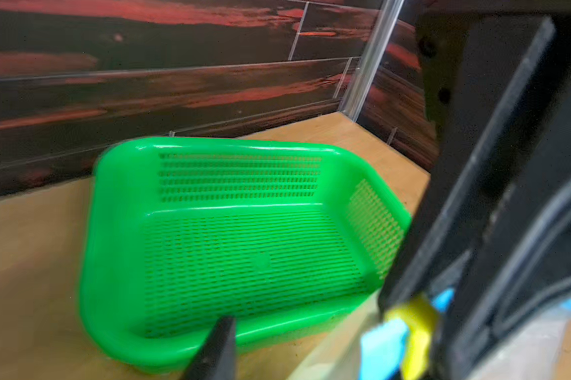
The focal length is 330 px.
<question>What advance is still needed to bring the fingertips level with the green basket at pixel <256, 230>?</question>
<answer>approximately 30.3cm</answer>
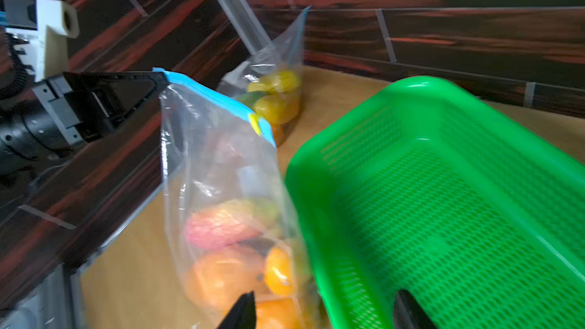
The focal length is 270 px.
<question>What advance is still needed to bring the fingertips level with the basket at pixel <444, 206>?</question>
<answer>approximately 23.0cm</answer>
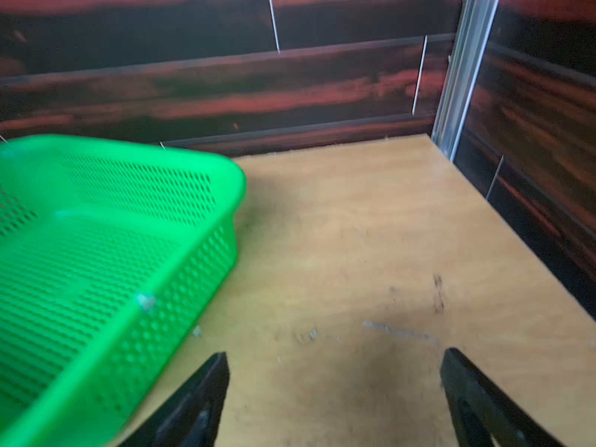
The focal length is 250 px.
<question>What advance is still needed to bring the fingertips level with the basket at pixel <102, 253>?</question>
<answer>approximately 18.9cm</answer>
